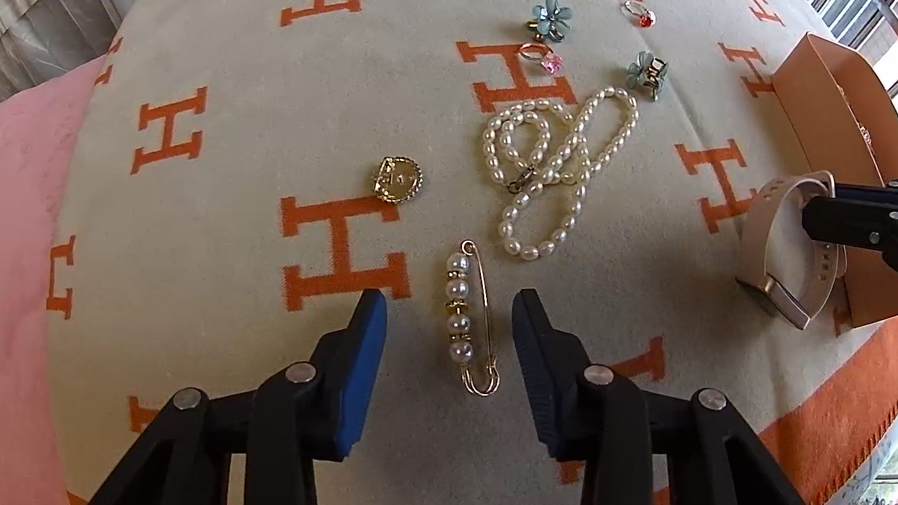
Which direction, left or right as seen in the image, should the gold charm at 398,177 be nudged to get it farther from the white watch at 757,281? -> Left
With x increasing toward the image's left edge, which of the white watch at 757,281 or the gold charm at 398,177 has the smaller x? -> The white watch
